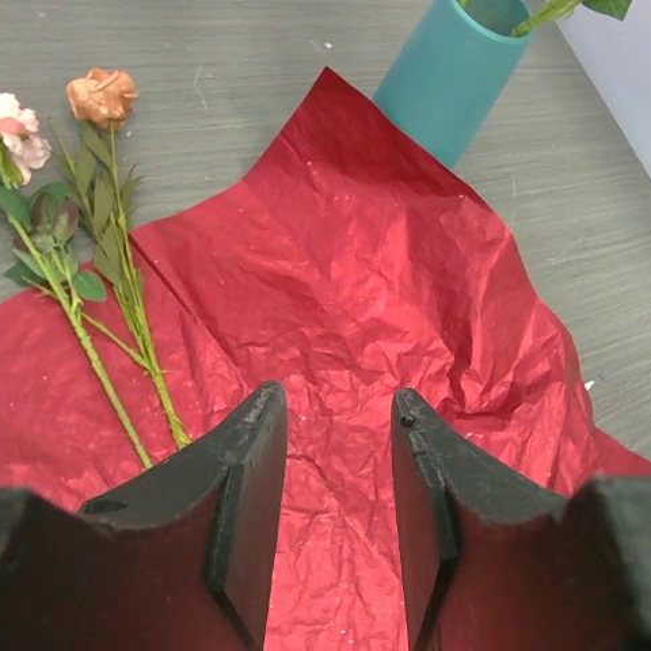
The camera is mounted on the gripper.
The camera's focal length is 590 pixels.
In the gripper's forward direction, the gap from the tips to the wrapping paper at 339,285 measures 27.3 centimeters.
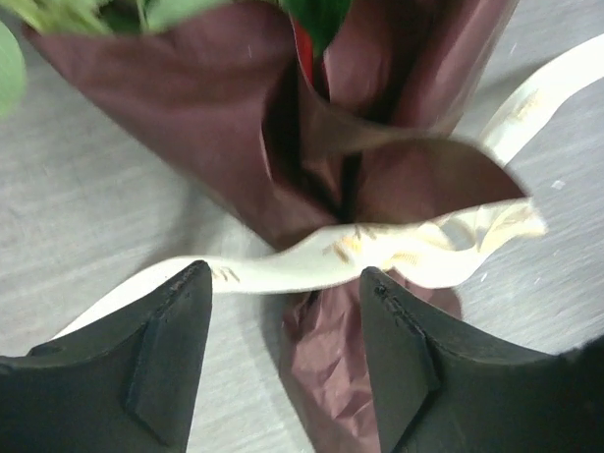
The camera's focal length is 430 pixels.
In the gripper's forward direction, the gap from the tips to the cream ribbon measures 0.9 centimeters.
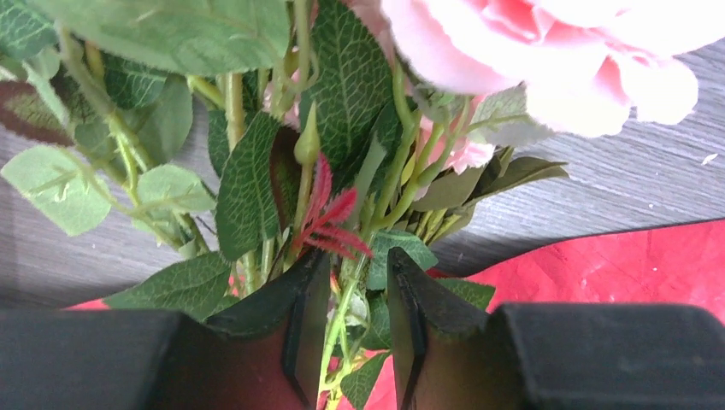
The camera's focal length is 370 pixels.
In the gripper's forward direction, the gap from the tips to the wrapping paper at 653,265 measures 0.8 centimeters.
